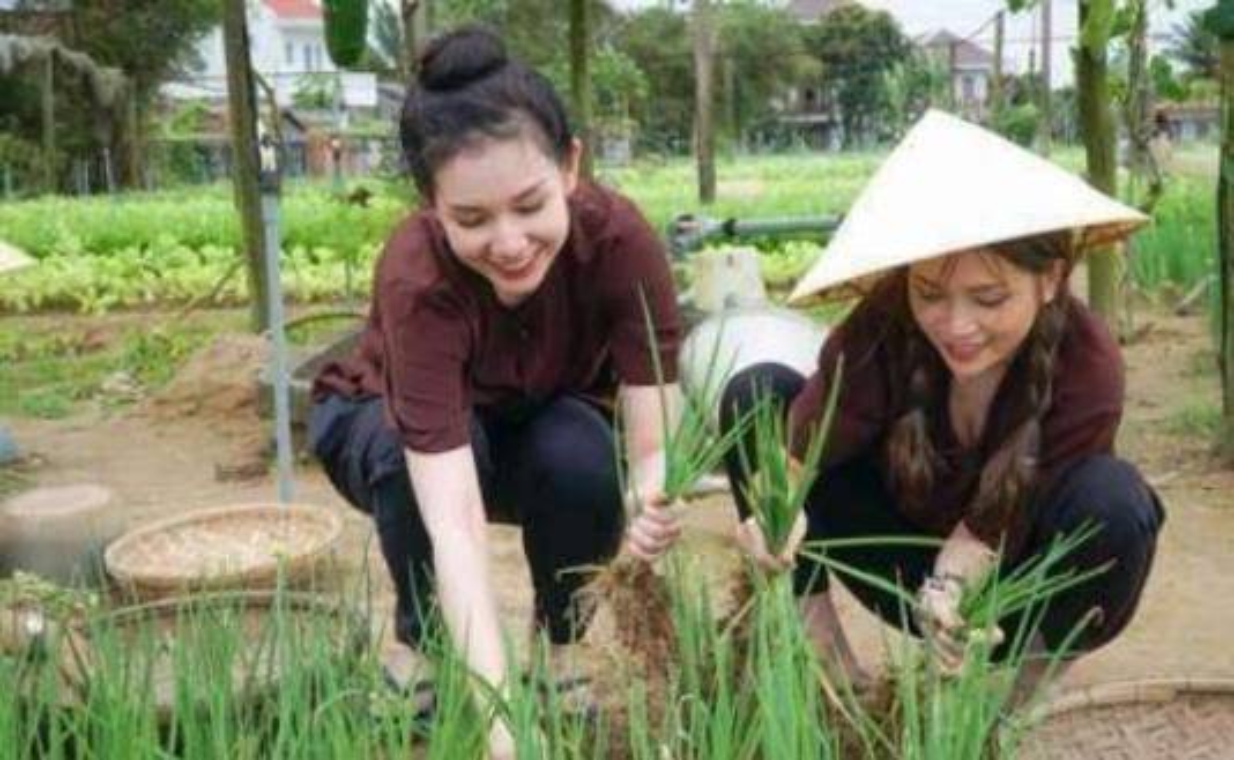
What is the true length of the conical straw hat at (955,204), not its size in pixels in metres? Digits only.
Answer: 0.41
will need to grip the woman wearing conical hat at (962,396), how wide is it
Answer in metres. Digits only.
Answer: 0.49
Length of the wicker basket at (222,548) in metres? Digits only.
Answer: 0.41
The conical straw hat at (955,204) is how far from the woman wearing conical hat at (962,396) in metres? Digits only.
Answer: 0.38
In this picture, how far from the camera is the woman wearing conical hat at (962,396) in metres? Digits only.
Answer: 3.13
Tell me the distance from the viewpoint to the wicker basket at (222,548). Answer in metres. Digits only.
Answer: 4.34
